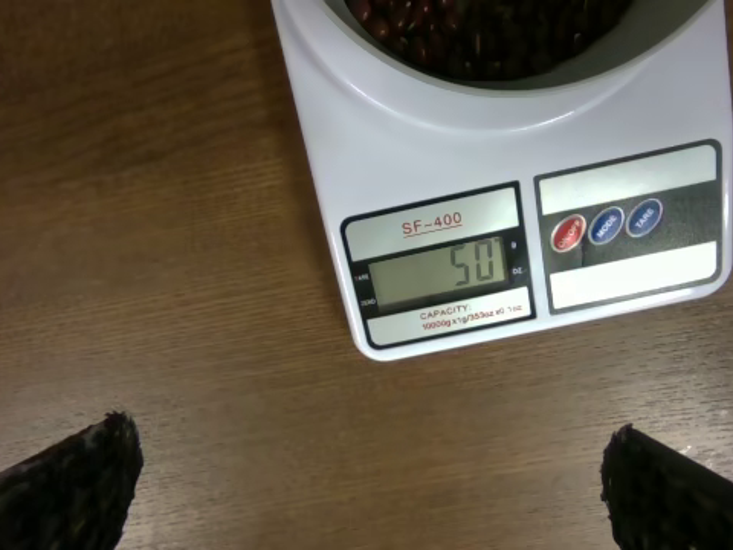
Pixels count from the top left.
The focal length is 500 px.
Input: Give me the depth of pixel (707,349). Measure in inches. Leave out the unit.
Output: 8.3
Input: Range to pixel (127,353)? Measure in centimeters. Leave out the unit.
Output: 22.5
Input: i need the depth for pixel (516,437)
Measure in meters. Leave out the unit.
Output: 0.223
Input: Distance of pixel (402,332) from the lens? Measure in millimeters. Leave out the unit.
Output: 200
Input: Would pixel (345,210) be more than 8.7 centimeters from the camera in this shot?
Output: yes
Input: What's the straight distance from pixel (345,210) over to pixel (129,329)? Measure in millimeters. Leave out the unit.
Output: 116
